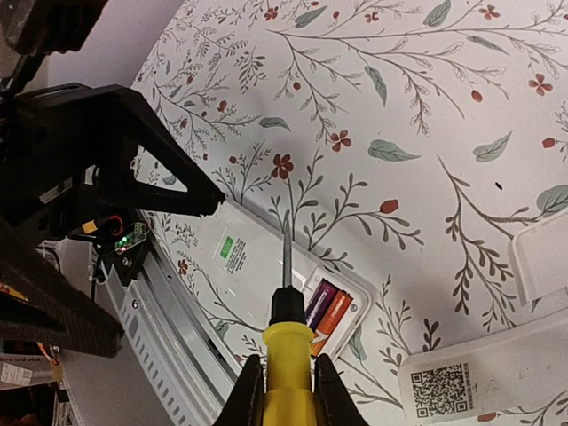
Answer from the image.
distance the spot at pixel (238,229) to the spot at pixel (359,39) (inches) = 7
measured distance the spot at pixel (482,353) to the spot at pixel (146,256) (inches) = 12
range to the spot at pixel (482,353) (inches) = 4
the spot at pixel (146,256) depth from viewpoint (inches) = 12
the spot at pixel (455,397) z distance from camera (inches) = 4
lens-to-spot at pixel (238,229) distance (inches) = 9
